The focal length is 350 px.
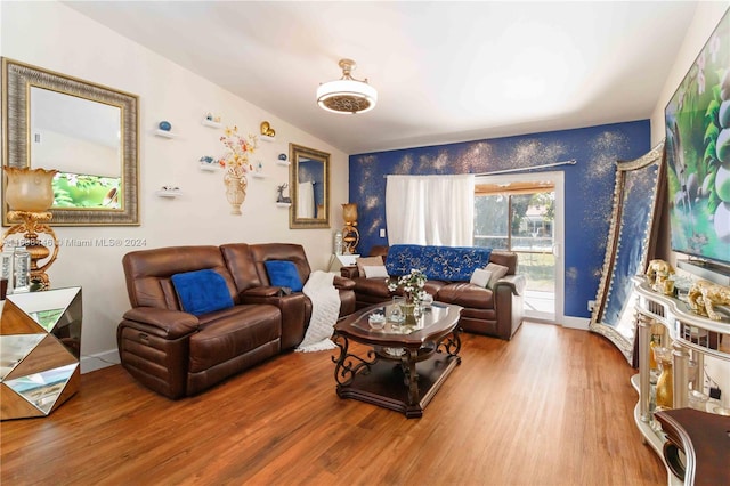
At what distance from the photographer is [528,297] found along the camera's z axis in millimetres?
4746

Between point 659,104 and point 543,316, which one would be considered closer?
point 659,104

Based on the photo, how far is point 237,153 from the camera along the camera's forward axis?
4172 millimetres

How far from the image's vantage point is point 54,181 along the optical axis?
9.17ft

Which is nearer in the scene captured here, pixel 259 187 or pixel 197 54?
pixel 197 54

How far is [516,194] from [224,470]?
14.6 feet

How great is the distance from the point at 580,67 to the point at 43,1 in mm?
4312

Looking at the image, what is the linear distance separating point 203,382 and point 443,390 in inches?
69.3

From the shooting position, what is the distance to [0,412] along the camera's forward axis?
2.15 m

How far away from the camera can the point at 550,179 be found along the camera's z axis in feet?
14.4

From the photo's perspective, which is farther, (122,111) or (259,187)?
(259,187)

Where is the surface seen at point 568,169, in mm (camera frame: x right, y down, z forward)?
(2508, -906, 4258)

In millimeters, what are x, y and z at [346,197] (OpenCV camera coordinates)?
(-328, -786, 6031)

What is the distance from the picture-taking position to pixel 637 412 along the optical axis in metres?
2.10

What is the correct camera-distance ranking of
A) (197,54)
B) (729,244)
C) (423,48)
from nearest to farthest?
1. (729,244)
2. (423,48)
3. (197,54)

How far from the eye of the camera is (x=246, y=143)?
427 centimetres

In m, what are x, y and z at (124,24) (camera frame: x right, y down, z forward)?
(-2.07, -1.88, 2.97)

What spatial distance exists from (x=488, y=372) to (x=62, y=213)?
12.3 feet

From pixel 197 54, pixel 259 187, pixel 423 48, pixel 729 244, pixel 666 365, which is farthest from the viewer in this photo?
pixel 259 187

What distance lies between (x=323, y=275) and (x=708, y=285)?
3.46 metres

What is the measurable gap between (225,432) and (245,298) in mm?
1598

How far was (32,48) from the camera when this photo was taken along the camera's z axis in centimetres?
267

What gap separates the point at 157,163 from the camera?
11.3ft
